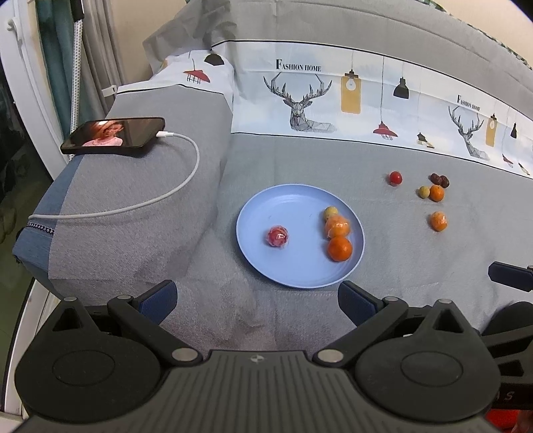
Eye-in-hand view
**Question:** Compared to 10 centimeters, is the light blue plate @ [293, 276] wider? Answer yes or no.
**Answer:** Yes.

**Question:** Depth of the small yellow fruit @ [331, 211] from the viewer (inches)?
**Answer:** It's 15.7 inches away.

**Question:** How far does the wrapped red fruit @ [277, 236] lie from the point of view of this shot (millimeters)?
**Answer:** About 362 millimeters from the camera.

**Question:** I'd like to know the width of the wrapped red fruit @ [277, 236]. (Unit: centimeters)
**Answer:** Roughly 3.1 centimeters.

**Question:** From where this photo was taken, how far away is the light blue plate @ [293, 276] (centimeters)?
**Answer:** Somewhere near 34.4 centimeters.

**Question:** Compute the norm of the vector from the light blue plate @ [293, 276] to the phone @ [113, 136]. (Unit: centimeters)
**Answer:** Just about 32.2 centimeters.

